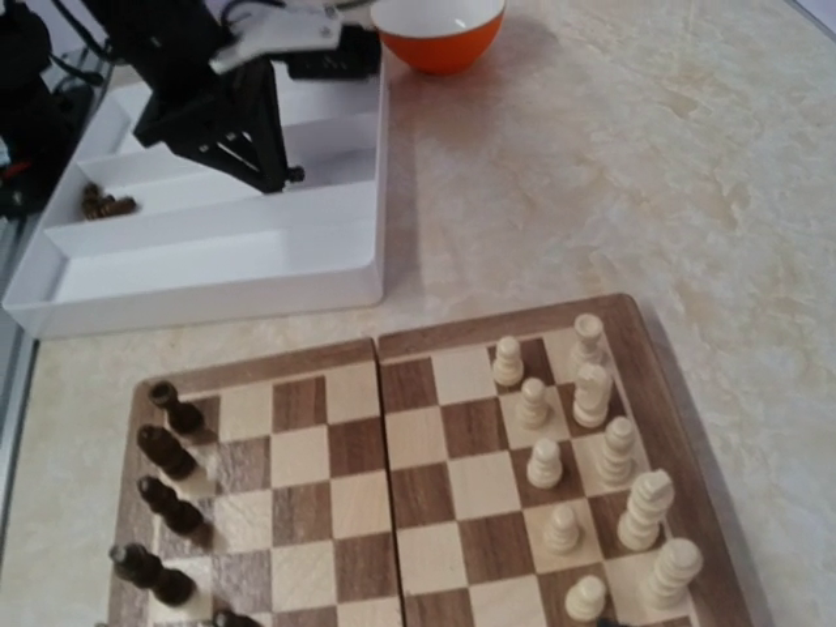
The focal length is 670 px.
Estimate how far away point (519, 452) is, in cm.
31.0
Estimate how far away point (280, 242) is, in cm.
46.1
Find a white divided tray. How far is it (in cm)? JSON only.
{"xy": [210, 248], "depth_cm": 46.7}
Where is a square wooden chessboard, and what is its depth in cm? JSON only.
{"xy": [367, 499], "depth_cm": 30.7}
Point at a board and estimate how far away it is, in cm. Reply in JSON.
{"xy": [477, 567], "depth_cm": 27.9}
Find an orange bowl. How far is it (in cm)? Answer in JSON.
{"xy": [436, 51], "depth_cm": 52.3}
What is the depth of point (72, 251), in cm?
48.3
